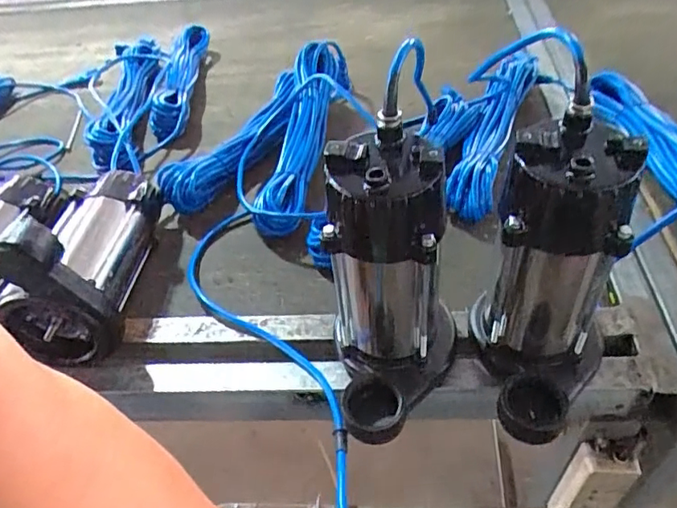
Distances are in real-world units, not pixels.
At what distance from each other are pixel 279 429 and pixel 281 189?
2.795 feet

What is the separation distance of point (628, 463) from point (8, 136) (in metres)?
1.08

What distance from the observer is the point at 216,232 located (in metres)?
0.70

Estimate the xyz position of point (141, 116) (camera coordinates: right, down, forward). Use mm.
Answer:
(-344, -239, 940)

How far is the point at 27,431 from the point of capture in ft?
0.75

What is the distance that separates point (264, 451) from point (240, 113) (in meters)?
0.87

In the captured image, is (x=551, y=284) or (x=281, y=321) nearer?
(x=551, y=284)

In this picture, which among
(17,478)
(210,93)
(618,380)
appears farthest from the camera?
(210,93)

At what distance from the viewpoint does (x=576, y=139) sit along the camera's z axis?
0.40 m

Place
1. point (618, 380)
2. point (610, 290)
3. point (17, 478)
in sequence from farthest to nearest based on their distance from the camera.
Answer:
point (610, 290) → point (618, 380) → point (17, 478)

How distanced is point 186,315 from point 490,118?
51.6 centimetres

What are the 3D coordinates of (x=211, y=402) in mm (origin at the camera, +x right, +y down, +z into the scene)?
(-132, 154, 559)

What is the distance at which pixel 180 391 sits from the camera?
0.55 m

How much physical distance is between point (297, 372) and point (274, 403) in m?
0.04

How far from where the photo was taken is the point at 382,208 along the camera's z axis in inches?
14.98

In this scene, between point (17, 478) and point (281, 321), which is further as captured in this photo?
point (281, 321)

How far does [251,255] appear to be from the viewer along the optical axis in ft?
2.23

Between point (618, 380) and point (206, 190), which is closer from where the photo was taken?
point (618, 380)

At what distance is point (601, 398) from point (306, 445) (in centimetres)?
96.0

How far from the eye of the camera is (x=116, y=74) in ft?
3.38

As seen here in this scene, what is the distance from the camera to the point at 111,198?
0.65 meters

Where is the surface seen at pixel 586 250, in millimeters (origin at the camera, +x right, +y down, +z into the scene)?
(182, -3, 396)

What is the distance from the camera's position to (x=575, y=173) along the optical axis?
364 mm
